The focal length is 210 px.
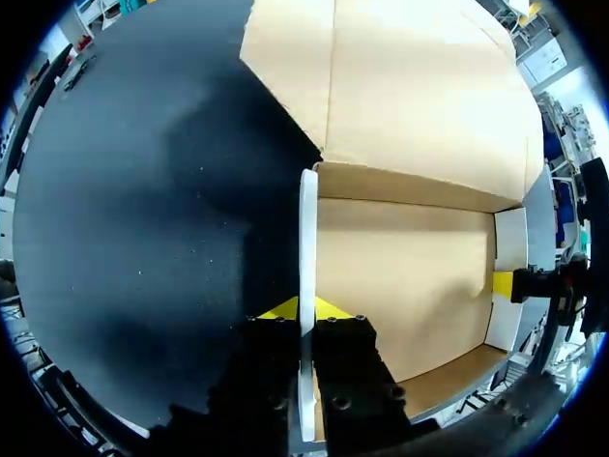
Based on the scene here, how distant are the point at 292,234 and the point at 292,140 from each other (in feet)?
0.18

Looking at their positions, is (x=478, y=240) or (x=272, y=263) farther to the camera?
(x=478, y=240)

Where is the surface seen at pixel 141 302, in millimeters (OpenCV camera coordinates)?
(-104, 48, 93)

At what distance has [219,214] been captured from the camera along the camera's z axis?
105mm

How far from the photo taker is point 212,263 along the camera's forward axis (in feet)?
0.34

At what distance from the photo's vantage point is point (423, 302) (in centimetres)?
12.4

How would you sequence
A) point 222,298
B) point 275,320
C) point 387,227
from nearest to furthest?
point 275,320 → point 222,298 → point 387,227

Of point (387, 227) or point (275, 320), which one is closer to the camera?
point (275, 320)

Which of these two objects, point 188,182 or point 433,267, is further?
point 433,267

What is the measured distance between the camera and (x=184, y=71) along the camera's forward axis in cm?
10.9

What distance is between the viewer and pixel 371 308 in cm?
12.0

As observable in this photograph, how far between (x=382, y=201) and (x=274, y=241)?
73mm

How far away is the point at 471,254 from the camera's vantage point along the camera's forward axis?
5.19 inches

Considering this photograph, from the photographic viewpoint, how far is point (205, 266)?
0.10 metres

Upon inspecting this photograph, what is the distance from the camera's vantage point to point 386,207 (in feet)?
0.41

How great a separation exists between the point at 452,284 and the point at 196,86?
9.90 inches

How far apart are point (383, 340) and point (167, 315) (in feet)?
0.47

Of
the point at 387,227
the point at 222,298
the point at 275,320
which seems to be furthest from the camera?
the point at 387,227

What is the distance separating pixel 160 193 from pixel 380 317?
161 millimetres

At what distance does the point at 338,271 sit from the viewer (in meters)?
0.12

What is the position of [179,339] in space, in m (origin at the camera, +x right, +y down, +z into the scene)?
(-0.077, 0.069, 0.095)

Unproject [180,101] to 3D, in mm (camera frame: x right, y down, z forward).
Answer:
(-91, -91, 107)
